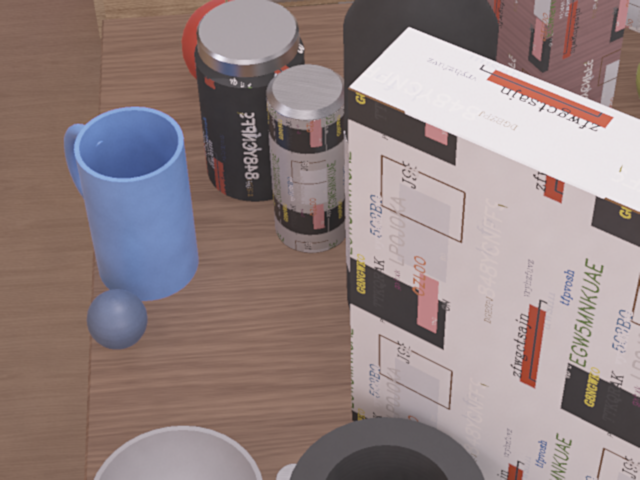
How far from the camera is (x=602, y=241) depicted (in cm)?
67.3

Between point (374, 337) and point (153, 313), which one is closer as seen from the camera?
point (374, 337)

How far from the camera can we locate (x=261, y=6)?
0.99 metres

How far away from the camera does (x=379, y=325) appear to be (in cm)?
82.6

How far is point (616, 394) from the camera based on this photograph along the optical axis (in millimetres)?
739

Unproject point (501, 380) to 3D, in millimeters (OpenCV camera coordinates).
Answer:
(100, 77, 791)

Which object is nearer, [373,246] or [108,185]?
[373,246]

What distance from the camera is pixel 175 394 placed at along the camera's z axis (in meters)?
0.93

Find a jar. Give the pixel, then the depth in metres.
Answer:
(239,90), 0.962 metres

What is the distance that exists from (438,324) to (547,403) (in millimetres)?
73

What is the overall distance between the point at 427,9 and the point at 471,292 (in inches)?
6.03

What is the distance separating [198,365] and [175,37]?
1.119 ft

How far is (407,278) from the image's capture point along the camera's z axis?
781 mm

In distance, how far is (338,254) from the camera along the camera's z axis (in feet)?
3.32

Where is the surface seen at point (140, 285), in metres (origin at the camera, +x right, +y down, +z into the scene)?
(-0.121, 0.031, 0.974)

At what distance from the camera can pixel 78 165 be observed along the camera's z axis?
0.92 m

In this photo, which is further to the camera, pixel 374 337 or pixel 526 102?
pixel 374 337

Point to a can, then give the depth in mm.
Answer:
(308, 157), 939 mm

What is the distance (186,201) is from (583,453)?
1.039ft
